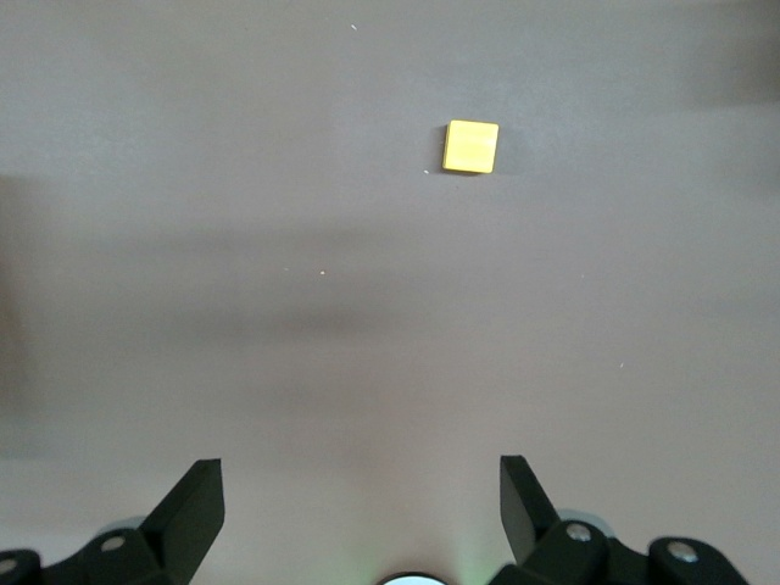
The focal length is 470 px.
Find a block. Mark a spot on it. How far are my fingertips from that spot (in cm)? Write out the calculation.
Where the fingertips would meet: at (361, 466), depth ≈ 16.4 cm
Block: at (469, 149), depth ≈ 49.9 cm
Ahead = object depth − fingertip depth = 49.9 − 16.4 = 33.5 cm
Right of the fingertips ≈ 9.2 cm
Down from the fingertips ≈ -21.4 cm
Straight-line distance = √(ahead² + right² + down²) = √(33.5² + 9.2² + (-21.4)²) = 40.8 cm
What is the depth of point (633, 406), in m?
0.605
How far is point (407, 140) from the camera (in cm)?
53.8
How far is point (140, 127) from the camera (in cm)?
54.5
